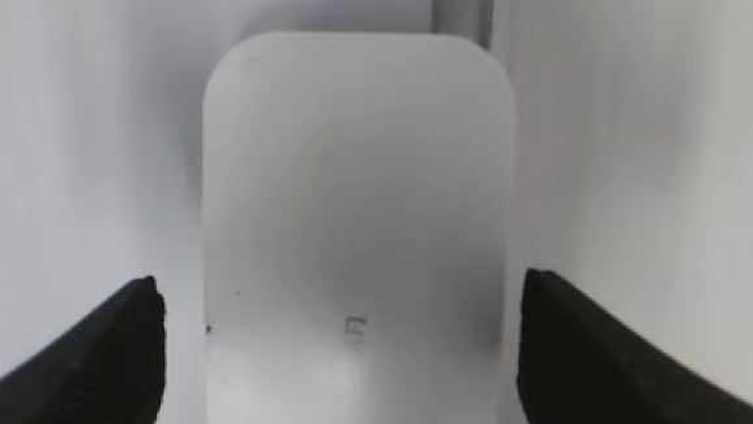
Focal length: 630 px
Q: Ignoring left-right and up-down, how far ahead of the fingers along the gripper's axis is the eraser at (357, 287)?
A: 1.0 cm
